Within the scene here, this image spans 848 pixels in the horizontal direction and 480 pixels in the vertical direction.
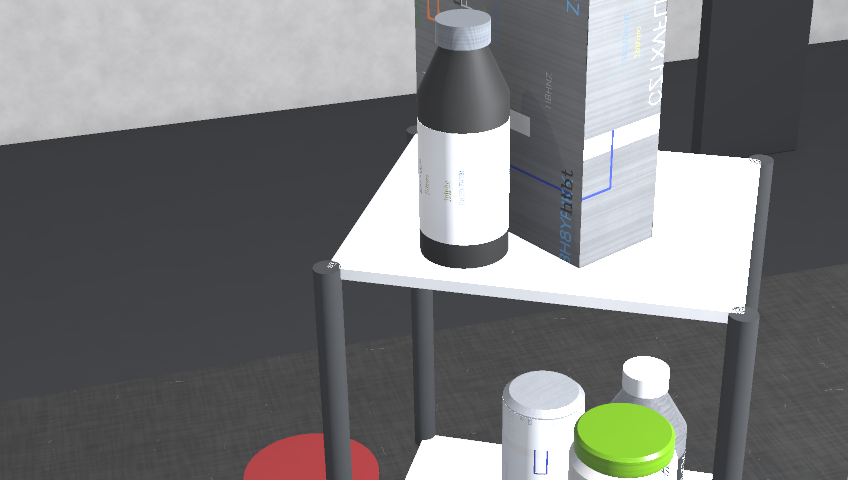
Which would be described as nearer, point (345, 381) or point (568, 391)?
point (345, 381)

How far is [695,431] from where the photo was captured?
1079mm

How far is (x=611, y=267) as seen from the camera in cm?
77.4

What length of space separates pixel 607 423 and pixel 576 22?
0.263 metres

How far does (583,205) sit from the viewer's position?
2.475 feet

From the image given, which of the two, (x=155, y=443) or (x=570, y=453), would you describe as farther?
(x=155, y=443)

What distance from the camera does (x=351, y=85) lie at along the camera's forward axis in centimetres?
362.1

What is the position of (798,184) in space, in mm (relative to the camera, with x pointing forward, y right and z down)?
(3143, 856, -127)

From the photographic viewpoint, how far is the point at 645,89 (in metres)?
0.752

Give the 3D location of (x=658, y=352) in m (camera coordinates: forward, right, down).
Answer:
(1.182, 0.201, 0.097)

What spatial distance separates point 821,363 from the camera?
3.811ft

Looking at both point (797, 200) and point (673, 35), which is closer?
point (797, 200)

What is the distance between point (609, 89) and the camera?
73.4cm

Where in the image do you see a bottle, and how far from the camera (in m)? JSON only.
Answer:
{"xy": [463, 146], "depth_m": 0.740}

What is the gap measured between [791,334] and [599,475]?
440 millimetres

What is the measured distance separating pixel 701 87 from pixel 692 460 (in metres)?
2.237

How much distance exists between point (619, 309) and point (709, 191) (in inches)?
5.92

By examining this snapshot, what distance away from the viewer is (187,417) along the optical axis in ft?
3.640
